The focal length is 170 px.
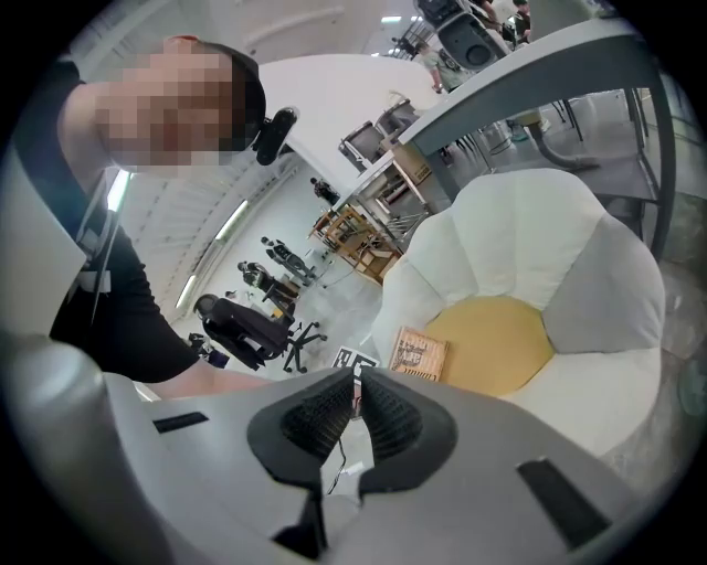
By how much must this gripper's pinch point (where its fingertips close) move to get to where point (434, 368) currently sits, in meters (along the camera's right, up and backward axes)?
(0.244, -0.213, -0.355)

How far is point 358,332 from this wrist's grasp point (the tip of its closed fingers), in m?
1.33

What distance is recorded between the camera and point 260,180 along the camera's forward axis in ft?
11.55

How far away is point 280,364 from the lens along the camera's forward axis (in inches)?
81.51

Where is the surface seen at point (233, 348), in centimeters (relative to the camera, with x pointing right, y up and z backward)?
(-118.1, -62.3, -130.9)

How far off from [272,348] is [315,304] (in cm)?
148.4

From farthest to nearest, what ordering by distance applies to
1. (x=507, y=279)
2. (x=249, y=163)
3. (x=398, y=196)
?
(x=249, y=163) → (x=398, y=196) → (x=507, y=279)

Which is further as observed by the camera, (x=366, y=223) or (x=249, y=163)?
(x=249, y=163)

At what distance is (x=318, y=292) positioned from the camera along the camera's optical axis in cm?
307.8

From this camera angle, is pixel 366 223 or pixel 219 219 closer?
pixel 366 223

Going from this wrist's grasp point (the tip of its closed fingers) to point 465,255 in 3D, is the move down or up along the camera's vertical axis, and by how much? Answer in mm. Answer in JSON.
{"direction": "up", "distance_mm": 149}

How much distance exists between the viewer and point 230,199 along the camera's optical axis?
122.46 inches

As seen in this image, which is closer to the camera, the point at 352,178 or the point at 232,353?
the point at 232,353

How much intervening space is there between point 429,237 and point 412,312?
0.30 meters

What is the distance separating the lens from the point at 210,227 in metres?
3.13

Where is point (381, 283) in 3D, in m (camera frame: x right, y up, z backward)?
(0.194, -0.005, -1.386)

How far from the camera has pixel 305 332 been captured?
6.271 ft

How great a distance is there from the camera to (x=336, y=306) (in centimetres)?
210.2

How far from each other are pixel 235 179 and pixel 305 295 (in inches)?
122.03

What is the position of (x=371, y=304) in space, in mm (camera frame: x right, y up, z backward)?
(122, -199, -1524)

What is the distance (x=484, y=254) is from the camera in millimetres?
472

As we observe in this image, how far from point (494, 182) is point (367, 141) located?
217.1 cm

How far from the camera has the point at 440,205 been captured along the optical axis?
1196mm

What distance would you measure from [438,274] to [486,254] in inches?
7.70

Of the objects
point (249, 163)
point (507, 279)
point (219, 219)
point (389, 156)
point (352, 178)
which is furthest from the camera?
point (219, 219)

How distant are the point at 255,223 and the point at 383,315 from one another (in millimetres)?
4448

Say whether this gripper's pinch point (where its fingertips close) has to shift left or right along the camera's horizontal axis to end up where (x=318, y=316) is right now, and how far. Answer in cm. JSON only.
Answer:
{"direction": "left", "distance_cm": 56.1}
